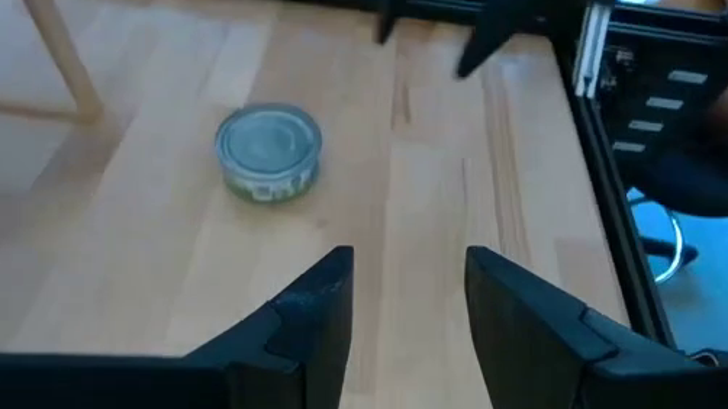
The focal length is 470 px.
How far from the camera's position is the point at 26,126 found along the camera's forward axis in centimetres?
39.9

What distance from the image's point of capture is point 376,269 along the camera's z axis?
1.159 feet

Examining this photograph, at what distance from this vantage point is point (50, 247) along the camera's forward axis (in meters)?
0.337

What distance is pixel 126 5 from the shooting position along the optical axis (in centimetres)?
51.5

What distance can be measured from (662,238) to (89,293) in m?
1.382

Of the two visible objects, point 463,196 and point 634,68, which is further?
point 634,68

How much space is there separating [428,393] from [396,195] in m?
0.160

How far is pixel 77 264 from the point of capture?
331 millimetres

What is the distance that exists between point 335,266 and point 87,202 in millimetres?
339

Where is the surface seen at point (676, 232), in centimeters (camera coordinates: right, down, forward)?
(79.2, 7.1, 118.4)

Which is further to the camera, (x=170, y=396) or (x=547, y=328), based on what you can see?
(x=547, y=328)

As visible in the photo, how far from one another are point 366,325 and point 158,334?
0.137 m

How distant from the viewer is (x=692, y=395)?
0.148 ft

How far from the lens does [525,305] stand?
79 millimetres

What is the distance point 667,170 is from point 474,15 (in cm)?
45.2

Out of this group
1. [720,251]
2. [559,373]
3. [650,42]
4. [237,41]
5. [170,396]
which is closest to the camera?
[170,396]

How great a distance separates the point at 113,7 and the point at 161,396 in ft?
1.940

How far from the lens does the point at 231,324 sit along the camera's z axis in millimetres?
318

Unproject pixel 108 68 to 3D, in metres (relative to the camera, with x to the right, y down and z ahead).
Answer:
(-0.250, -0.133, 0.452)

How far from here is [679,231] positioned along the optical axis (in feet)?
3.930

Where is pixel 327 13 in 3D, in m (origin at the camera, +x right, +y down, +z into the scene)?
(-0.043, -0.224, 0.545)

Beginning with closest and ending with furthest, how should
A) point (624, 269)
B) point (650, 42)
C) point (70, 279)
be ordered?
point (70, 279), point (624, 269), point (650, 42)
